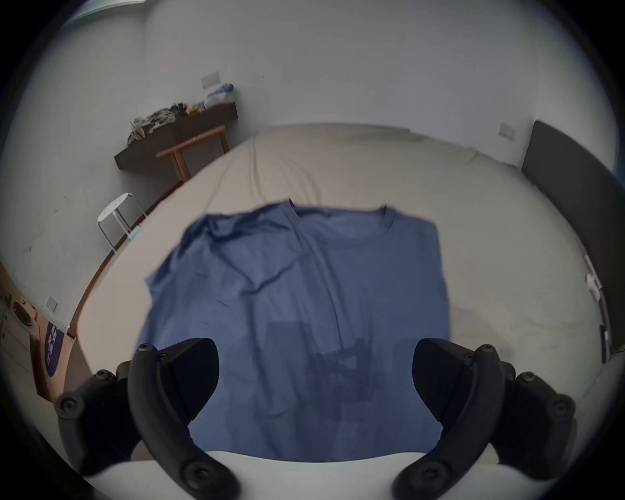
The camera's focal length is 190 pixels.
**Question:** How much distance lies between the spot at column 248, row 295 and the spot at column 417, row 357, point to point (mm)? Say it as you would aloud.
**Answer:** two hundred fourteen millimetres

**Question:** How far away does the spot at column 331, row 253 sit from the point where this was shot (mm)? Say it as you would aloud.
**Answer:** two hundred eighty-six millimetres

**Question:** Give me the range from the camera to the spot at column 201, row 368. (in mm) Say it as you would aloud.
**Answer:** sixty-one millimetres

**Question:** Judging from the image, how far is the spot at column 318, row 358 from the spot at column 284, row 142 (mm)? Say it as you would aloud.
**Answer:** eight hundred forty-four millimetres

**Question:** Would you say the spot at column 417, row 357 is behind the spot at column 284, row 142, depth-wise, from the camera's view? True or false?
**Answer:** false

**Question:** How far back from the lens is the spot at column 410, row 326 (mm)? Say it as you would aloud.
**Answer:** one hundred ninety-five millimetres

